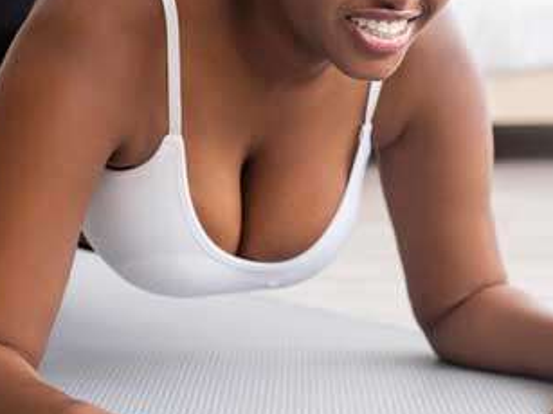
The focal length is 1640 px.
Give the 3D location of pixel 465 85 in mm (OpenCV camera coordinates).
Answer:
(199, -128, 1735)

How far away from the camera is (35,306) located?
1.46m

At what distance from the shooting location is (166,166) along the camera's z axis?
1.59 meters

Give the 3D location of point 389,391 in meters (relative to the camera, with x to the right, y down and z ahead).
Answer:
(0.12, 0.19, 1.70)

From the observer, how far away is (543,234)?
322cm

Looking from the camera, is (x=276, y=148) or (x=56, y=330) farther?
(x=56, y=330)

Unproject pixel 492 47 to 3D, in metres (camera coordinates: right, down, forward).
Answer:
(0.66, -0.48, 5.01)

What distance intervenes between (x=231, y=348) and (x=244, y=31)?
1.73 feet

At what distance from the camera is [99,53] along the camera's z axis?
4.93 feet

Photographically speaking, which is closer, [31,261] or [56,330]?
[31,261]

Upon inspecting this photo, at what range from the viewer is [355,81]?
168cm

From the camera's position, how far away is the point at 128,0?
5.06ft

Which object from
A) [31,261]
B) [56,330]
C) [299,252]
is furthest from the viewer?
[56,330]

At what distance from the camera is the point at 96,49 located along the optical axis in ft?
4.93

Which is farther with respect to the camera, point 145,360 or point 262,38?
point 145,360

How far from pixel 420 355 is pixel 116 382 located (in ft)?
1.18

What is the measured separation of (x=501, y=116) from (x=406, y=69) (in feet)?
11.2

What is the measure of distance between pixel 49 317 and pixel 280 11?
357 mm

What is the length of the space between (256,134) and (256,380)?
0.30m

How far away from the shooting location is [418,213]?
176cm

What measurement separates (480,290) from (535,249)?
1246mm

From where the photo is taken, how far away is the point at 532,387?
1.69 m

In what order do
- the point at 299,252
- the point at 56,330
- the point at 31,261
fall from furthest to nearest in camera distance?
the point at 56,330 > the point at 299,252 > the point at 31,261
